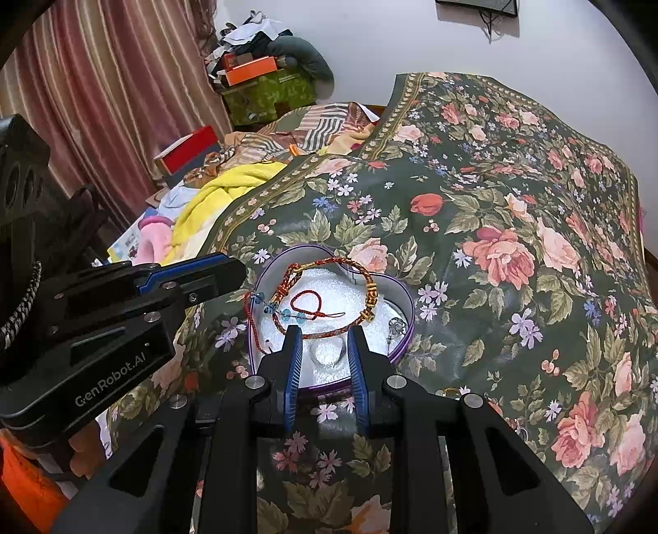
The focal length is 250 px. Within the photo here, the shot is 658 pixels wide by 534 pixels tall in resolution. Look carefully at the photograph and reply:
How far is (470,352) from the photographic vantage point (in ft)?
0.452

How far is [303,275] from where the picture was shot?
0.563 feet

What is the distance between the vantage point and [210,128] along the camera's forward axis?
91.7 centimetres

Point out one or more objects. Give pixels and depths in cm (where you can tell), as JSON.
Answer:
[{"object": "curtain", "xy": [185, 75], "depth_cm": 108.1}, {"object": "braided red-and-gold bracelet", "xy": [372, 294]}, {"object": "purple heart-shaped box", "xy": [407, 306], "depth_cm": 13.7}, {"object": "floral bedspread", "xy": [494, 214], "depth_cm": 17.4}, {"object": "silver ring", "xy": [327, 355]}]

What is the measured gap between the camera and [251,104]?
1226 millimetres

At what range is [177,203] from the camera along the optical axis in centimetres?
61.5

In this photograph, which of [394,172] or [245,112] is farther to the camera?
[245,112]

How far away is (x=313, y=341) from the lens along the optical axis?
0.475 feet

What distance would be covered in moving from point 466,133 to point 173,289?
22.03 inches

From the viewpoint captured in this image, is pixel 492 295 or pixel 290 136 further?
pixel 290 136

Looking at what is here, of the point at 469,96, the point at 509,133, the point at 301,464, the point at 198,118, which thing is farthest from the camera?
the point at 198,118

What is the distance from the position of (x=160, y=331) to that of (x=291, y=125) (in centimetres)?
102.3

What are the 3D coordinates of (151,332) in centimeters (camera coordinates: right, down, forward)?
(-5.8, 2.1, 7.1)

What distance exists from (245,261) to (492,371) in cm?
20.9

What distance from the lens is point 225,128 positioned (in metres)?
1.428

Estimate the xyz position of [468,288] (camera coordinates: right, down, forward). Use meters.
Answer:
(0.100, 0.011, 0.152)

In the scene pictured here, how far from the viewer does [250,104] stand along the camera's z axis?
1.234m

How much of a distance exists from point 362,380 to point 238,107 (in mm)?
1695
